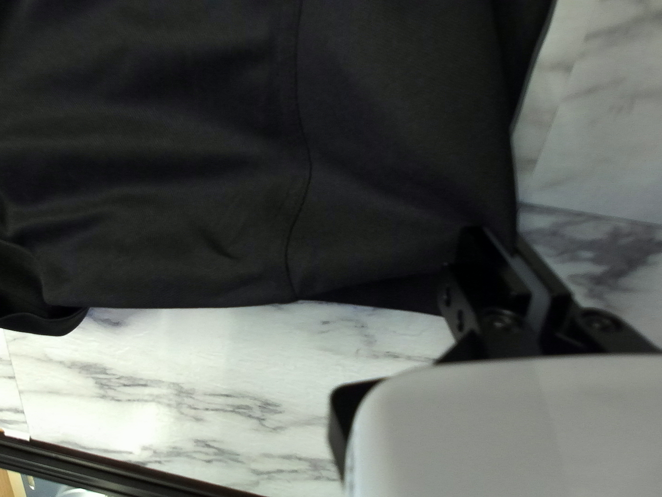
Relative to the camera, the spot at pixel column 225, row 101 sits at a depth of 0.227 m.
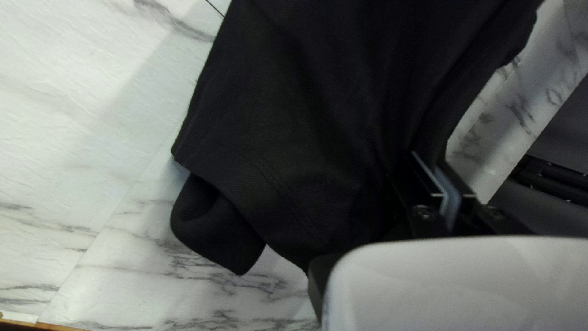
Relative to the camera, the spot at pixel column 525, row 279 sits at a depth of 0.070 m.
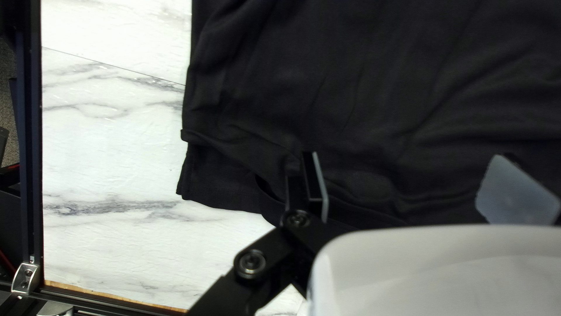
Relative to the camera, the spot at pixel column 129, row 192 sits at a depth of 0.320 m.
